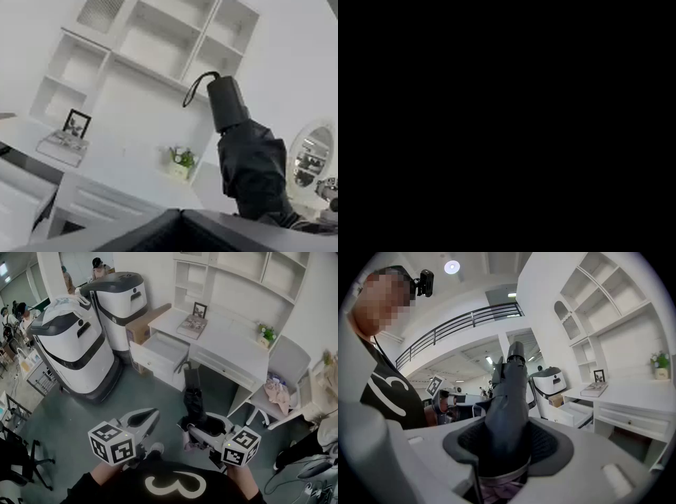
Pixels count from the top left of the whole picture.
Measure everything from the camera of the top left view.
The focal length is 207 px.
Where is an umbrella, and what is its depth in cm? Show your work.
Pixel: (250, 152)
Edges: (219, 160), (283, 143)
Span in pixels = sqrt((283 - 219)**2 + (160 - 143)**2) = 66 px
Actual span ~ 6.1 cm
Distance from the camera = focal length * actual span / span in pixels = 207 * 6.1 / 66 = 19.1 cm
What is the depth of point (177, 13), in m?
1.366
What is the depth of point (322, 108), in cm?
172.4
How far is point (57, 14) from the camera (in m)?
1.187
